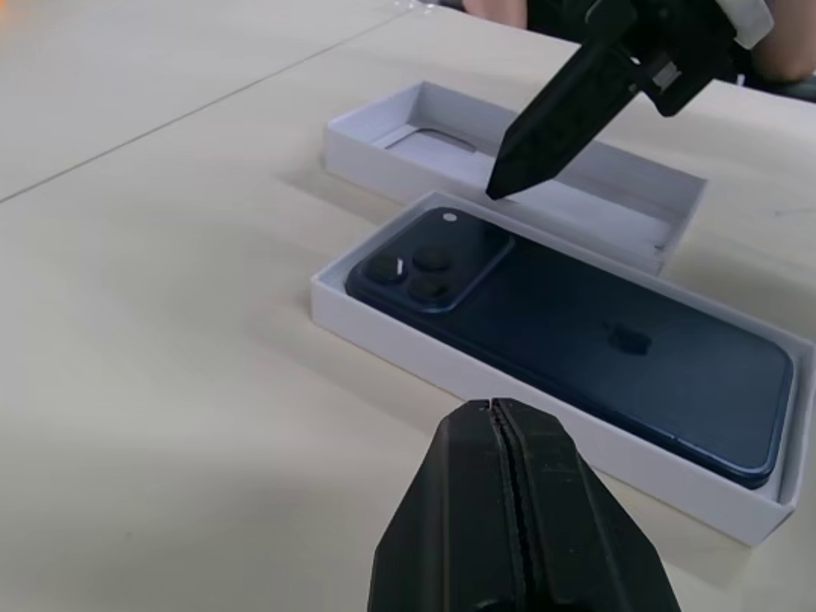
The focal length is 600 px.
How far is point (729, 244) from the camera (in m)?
0.302
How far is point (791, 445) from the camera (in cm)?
19.2
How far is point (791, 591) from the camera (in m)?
0.169
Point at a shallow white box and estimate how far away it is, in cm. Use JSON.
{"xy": [747, 514], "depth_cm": 17.3}
